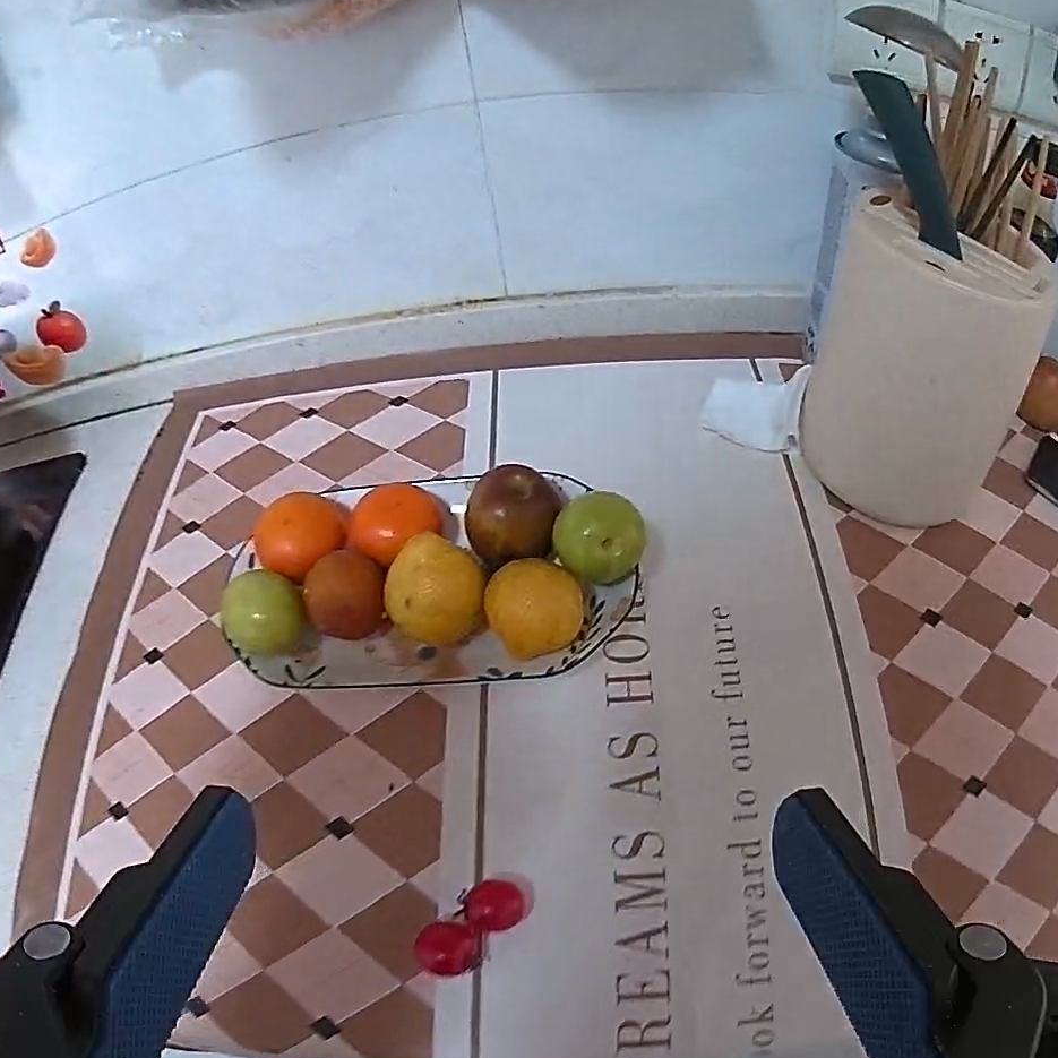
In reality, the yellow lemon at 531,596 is 2 inches wide.
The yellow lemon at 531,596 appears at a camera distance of 15 inches.
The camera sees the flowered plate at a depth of 17 inches.
